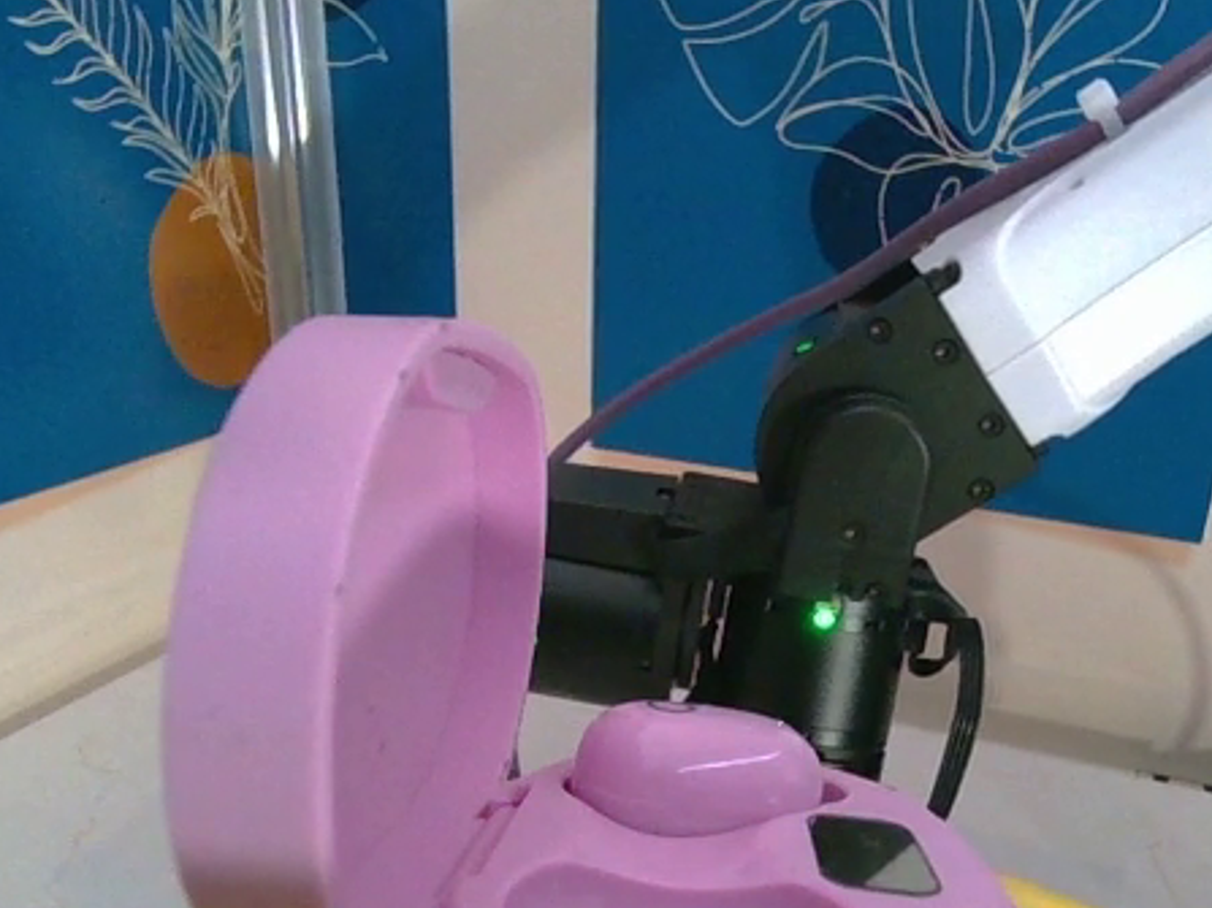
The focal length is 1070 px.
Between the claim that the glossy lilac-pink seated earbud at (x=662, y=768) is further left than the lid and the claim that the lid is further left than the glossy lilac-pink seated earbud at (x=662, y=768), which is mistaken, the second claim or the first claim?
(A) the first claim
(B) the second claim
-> A
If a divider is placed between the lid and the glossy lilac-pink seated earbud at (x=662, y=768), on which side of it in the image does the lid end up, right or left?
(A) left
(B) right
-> A
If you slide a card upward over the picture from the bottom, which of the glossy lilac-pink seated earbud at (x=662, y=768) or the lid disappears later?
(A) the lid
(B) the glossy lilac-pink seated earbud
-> A
